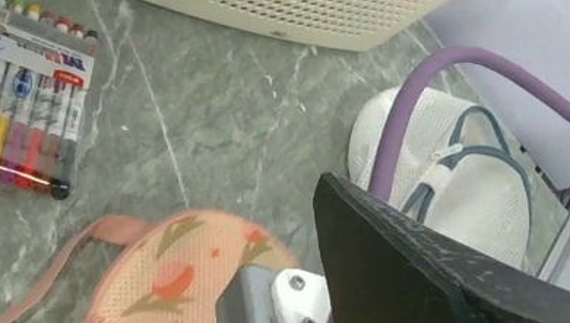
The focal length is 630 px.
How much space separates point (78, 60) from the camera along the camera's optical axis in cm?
44.3

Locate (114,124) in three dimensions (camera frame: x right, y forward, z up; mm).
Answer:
(-128, 459, 27)

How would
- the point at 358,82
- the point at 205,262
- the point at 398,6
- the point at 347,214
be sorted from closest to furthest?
the point at 347,214 < the point at 205,262 < the point at 398,6 < the point at 358,82

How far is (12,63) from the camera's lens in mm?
411

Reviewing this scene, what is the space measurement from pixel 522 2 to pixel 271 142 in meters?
0.391

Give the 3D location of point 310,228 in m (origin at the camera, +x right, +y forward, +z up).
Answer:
(0.018, 0.543, -0.055)

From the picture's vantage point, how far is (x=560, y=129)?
2.706 ft

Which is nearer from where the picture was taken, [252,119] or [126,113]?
[126,113]

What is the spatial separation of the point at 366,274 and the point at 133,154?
1.206ft

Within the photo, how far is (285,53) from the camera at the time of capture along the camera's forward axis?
60.7 centimetres

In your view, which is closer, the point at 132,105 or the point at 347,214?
the point at 347,214

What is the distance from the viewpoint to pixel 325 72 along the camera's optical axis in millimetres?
632

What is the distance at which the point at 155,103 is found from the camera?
1.612 ft

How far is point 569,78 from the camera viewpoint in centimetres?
78.4

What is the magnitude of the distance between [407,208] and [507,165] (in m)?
0.115

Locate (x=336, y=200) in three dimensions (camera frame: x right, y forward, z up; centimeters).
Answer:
(1.0, 13.6, -0.8)

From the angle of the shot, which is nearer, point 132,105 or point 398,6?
point 132,105

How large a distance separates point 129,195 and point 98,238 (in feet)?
0.139

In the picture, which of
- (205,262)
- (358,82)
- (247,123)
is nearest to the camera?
(205,262)

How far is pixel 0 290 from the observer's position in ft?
1.202

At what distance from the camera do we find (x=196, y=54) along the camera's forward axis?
537mm

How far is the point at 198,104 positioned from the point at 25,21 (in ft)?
0.509

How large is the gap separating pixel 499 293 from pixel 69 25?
43.3 centimetres
